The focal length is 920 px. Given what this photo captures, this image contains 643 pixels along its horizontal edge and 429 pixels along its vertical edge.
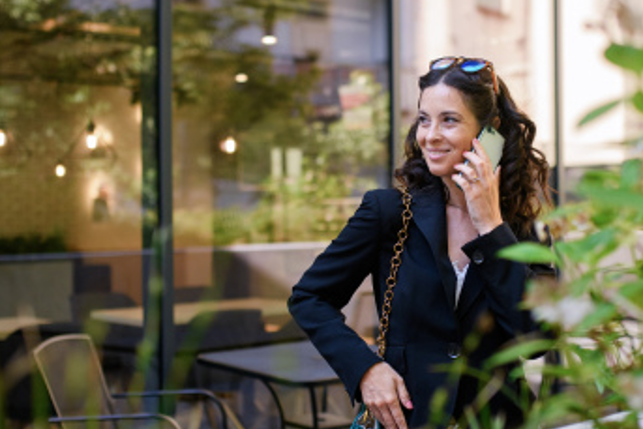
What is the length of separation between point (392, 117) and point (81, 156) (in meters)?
2.26

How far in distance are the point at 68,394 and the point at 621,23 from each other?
3.77 metres

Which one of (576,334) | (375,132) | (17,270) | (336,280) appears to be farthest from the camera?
(375,132)

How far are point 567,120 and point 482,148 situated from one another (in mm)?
4601

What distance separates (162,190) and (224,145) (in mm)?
1894

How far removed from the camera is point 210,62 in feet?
23.0

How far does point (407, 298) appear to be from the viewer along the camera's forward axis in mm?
2582

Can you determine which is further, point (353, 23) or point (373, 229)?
point (353, 23)

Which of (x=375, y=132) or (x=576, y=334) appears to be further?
(x=375, y=132)

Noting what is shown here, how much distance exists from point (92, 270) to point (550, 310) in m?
4.27

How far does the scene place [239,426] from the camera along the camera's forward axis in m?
4.82

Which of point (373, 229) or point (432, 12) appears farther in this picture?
point (432, 12)

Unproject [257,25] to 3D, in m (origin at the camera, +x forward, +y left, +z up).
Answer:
(6.77, 0.46, 1.38)

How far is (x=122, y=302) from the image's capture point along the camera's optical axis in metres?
5.07

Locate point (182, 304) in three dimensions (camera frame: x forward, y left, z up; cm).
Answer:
(494, 73, -47)

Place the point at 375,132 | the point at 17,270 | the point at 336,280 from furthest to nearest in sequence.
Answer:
the point at 375,132, the point at 17,270, the point at 336,280

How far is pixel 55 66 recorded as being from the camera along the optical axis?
8307 millimetres

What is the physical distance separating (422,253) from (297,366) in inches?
92.5

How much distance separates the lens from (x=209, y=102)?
275 inches

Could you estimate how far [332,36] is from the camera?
20.2 feet

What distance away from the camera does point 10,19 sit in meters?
7.62

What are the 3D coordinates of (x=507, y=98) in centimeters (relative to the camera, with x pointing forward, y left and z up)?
(288, -59, 37)

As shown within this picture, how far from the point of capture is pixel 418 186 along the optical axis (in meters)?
2.80
